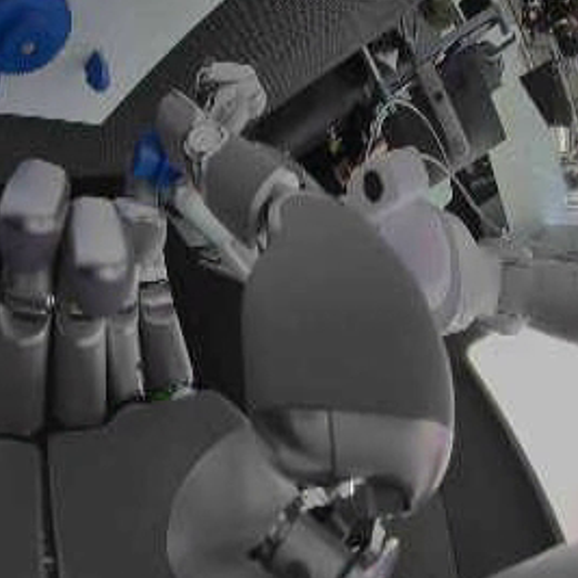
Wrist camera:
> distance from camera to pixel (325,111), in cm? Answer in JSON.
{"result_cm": 136.9}
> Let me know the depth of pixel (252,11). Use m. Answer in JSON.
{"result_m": 0.250}
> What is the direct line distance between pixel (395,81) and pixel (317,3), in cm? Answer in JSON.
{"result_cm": 94.5}
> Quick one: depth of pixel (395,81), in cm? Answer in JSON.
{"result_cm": 107.0}
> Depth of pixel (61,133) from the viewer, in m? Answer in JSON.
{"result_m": 0.217}
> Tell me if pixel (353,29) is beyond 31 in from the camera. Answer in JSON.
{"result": false}
